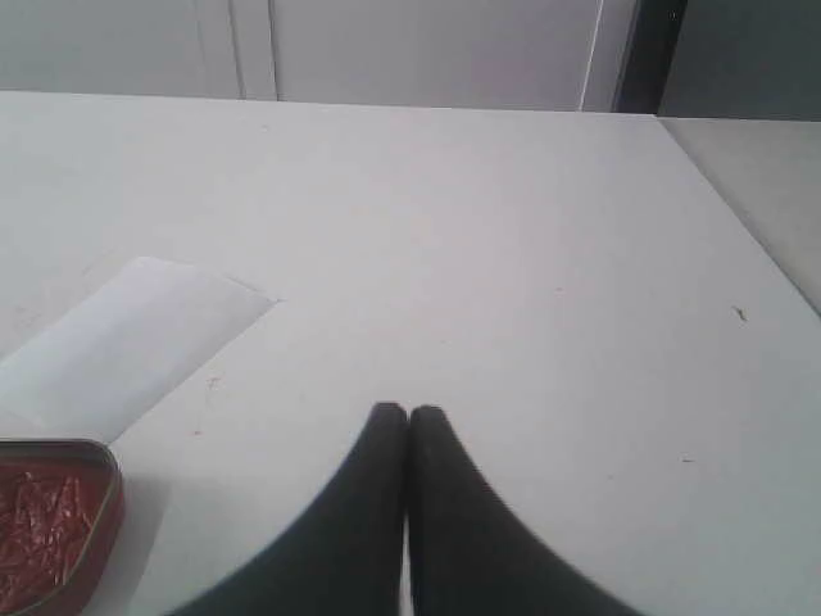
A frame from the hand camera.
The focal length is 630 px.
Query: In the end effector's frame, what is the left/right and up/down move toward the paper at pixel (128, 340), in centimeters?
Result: In the end effector's frame, pointing the fingers straight at the paper at pixel (128, 340) calls for a shift of 16.0 cm left and 8.7 cm down.
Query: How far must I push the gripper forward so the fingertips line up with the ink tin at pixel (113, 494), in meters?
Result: Approximately 0.120 m.
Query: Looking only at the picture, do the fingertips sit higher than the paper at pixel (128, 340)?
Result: No.
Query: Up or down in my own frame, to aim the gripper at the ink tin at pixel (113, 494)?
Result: In the gripper frame, the vertical direction toward the ink tin at pixel (113, 494) is down.
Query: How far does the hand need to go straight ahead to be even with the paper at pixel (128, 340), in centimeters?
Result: 23.3 cm ahead.
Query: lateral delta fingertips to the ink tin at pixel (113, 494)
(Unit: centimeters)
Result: For the ink tin at pixel (113, 494): 12.4 cm left.
